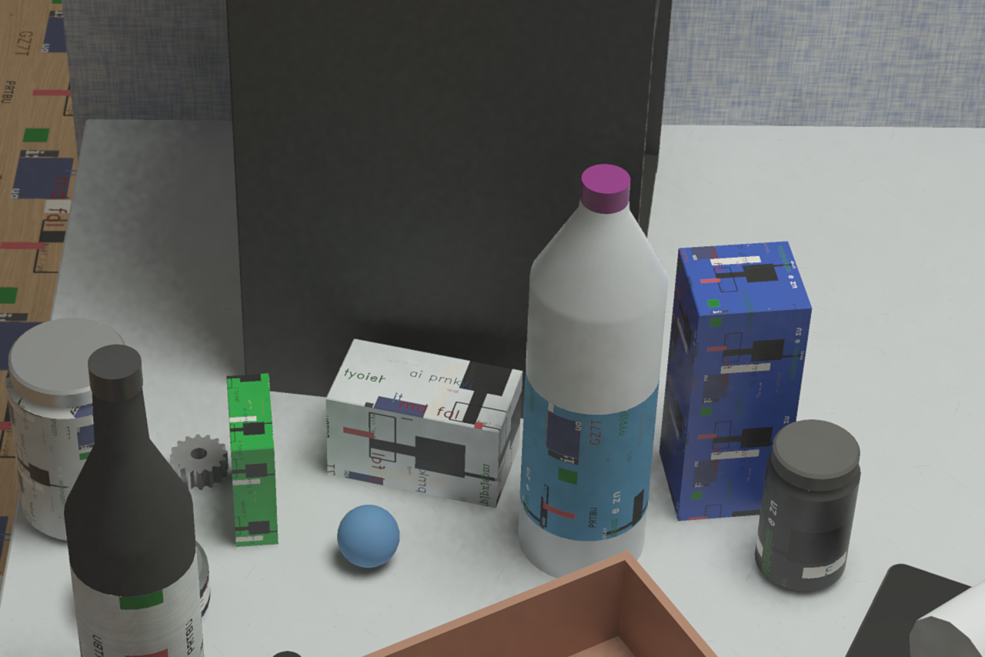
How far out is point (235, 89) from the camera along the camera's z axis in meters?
1.667

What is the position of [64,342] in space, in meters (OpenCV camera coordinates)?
(-0.286, 0.009, 1.663)

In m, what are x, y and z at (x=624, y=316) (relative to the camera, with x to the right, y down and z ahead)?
(0.082, -0.007, 1.550)

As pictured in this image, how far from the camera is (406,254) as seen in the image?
173.9 cm

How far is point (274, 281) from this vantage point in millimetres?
1771

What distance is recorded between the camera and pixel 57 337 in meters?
1.667

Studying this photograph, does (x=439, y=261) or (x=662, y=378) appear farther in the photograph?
(x=662, y=378)

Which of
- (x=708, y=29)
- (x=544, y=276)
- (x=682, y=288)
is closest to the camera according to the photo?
(x=544, y=276)

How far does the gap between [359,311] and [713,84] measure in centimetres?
45.7

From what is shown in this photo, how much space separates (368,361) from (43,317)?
1467 millimetres

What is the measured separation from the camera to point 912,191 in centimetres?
204.8

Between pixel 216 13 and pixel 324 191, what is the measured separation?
14.65 inches

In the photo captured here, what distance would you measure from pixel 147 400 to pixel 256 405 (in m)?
0.166

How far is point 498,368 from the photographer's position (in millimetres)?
1754

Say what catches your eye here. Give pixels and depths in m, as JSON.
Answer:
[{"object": "bottle", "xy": [591, 383], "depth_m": 1.582}, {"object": "jar", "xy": [808, 505], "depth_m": 1.638}]

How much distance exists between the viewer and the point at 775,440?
1651 millimetres

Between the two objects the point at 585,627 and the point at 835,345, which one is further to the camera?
the point at 835,345

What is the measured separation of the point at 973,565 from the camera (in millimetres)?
1721
